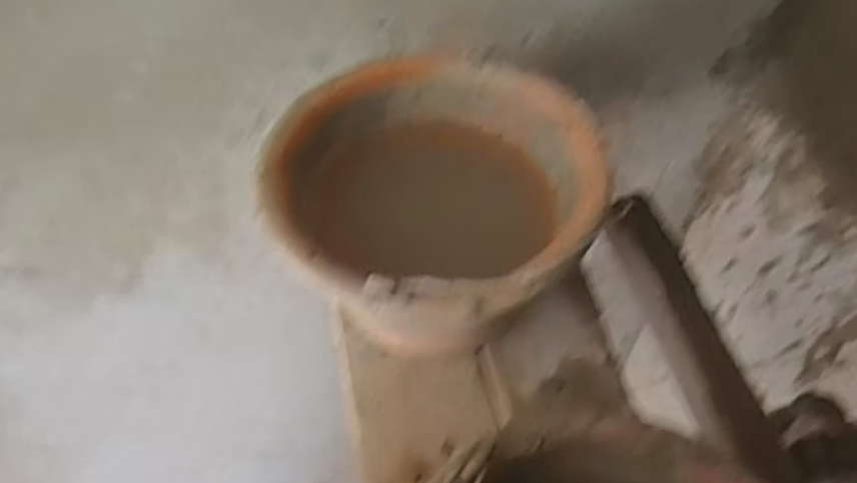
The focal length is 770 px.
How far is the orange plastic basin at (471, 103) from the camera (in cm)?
60.3
